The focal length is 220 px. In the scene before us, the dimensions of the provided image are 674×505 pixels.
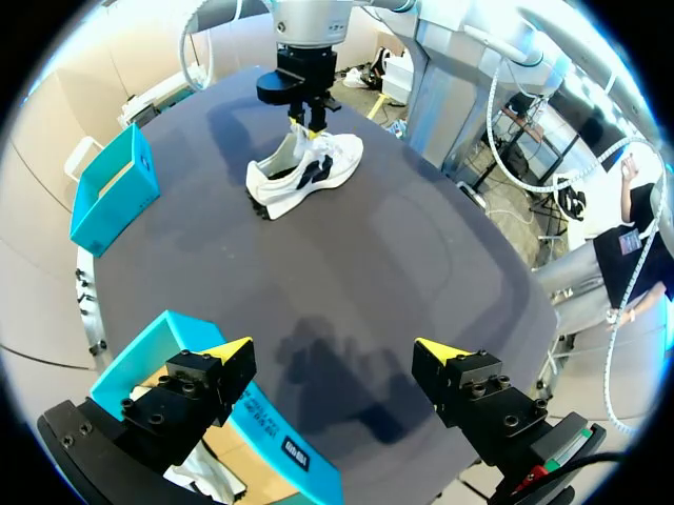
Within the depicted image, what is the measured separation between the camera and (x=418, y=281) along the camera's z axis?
0.406 m

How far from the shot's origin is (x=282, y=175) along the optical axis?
1.471 ft

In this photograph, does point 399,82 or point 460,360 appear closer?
point 460,360

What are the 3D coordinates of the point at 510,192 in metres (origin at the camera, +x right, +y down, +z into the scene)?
(1.684, -0.633, 1.583)

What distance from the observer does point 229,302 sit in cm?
37.3

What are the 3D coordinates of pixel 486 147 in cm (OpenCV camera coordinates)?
(165.2, -120.5, 180.5)

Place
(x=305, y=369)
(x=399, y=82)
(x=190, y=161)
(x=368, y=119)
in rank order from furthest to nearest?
(x=399, y=82) → (x=368, y=119) → (x=190, y=161) → (x=305, y=369)

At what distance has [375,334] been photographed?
367 mm

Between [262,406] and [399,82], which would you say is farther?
[399,82]

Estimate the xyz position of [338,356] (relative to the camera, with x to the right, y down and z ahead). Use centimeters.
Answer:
(0.6, 16.6, 35.0)

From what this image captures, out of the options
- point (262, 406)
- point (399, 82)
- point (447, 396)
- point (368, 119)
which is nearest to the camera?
point (447, 396)

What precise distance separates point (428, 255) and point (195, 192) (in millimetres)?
567

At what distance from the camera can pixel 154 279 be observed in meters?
0.376

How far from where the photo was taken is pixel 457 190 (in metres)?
0.500

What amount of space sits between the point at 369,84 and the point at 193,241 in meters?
2.625

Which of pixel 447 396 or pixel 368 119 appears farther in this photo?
pixel 368 119

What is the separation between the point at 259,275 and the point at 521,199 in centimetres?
239.0

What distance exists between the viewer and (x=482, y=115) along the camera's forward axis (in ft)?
1.829

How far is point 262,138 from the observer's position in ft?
1.780

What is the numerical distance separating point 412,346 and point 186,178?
2.207 feet

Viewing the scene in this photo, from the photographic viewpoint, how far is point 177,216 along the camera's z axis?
1.438 ft

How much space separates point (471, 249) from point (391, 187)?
23.5cm

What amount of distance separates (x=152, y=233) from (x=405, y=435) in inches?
28.08
